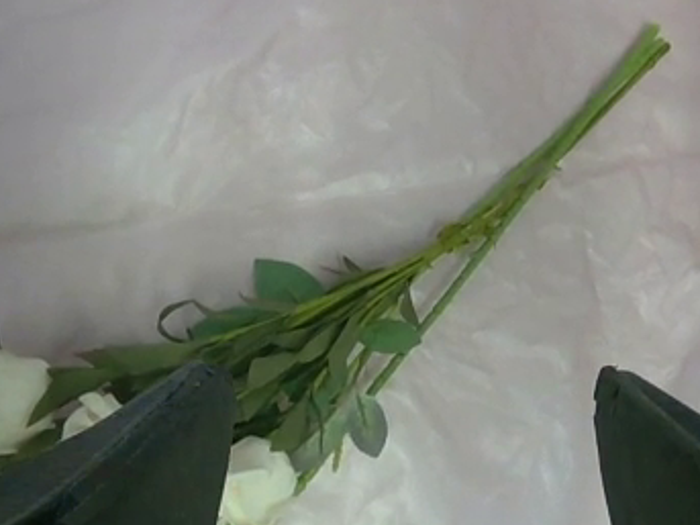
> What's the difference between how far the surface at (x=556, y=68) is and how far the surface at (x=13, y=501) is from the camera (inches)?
14 inches
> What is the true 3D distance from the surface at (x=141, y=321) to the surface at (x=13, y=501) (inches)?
12 inches
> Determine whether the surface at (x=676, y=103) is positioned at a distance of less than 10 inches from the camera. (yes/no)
no
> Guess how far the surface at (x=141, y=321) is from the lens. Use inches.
15 inches
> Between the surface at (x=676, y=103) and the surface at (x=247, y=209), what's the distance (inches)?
10 inches
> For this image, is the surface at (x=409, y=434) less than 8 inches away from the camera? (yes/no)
no
